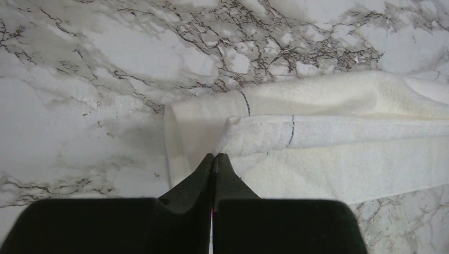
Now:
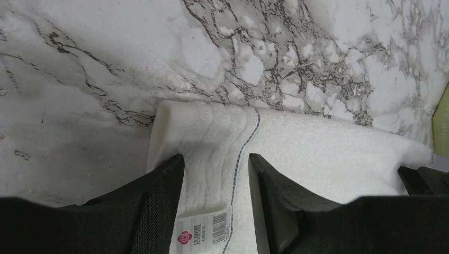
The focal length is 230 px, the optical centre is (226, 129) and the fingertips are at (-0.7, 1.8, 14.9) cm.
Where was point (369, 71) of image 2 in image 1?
[368, 38]
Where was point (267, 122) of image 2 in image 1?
[253, 96]
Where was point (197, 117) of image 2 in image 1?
[193, 107]
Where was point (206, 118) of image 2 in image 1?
[200, 106]
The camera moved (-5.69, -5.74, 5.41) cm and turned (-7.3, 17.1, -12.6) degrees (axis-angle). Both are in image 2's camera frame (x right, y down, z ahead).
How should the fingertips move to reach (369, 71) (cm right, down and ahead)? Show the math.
Match in image 1: (368, 38)
Lens distortion: small
Corrected for the turn = (368, 38) rotated by (7.3, -17.1, 12.6) degrees = (308, 41)
Disparity in x = 308 - 369 = -61 px
Pixels from centre = 308 - 226 = 82 px
Depth = (focal length * move right - pixels from centre * move ahead) / disparity = (230 * (-5.69) - 82 * 5.41) / (-61) = (-1308.7 - 443.62) / (-61) = -1752.32 / (-61) = 28.7 cm
Right of the camera ≈ 18.0 cm
Down from the camera ≈ -7.4 cm
From the fingertips = (right, down, depth) - fingertips = (18.0, -7.4, 28.7) - (-0.7, 1.8, 14.9) = (18.7, -9.2, 13.8) cm
Between the fingers? no
